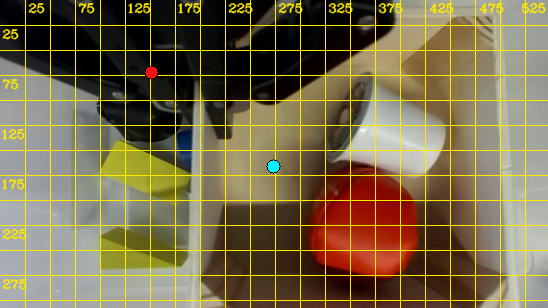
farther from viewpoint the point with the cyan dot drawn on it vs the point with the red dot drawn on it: The point with the cyan dot drawn on it
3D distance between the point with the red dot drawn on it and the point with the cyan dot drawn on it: 95 mm
